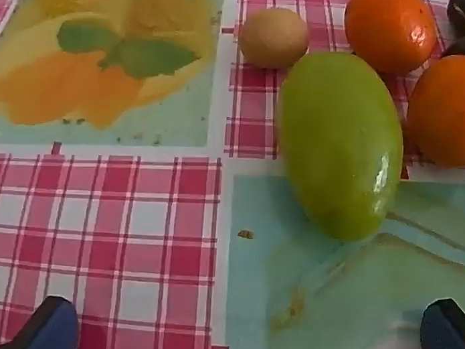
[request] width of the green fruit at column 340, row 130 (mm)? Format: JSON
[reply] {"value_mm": 33}
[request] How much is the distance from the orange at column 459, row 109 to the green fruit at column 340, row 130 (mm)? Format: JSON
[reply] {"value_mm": 41}
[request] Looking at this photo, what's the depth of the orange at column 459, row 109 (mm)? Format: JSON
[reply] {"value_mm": 109}
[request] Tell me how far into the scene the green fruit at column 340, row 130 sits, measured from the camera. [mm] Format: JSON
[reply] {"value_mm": 102}
